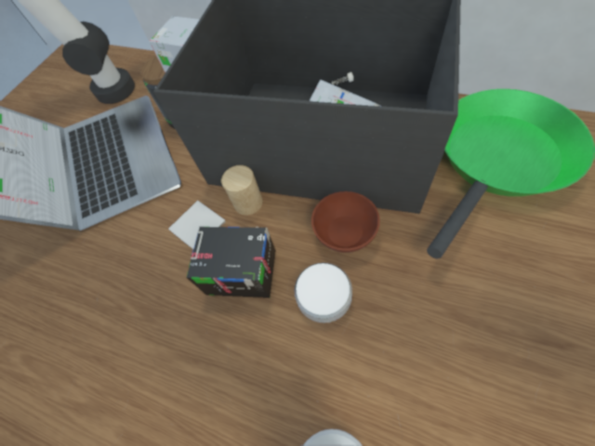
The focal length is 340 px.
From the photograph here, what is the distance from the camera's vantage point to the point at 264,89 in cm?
77.6

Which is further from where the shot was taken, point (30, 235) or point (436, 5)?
point (30, 235)

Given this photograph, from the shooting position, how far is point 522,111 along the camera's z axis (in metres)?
0.639

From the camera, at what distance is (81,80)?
88.3 centimetres

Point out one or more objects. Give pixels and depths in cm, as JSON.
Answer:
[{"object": "box", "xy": [232, 261], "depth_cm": 47.8}, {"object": "cylinder", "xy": [242, 190], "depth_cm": 54.7}, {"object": "laptop", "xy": [83, 167], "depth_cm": 70.6}, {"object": "can", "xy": [323, 292], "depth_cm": 49.0}]

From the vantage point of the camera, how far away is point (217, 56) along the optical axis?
2.007 feet

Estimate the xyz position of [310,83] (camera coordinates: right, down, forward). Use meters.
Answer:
(0.030, -0.313, 0.752)

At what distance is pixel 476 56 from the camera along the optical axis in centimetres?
91.0

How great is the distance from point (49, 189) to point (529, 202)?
2.833ft

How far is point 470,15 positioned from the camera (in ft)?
2.733

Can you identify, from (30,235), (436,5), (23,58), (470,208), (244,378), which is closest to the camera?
(244,378)

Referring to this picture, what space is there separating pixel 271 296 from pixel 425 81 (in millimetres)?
527

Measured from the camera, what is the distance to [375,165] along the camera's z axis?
0.494 metres

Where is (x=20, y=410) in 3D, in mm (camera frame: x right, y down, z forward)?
(-404, 274, 491)

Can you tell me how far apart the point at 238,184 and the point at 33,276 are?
410 mm

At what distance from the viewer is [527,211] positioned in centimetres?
55.4

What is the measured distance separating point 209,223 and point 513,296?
0.500m

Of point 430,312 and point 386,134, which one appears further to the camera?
point 430,312
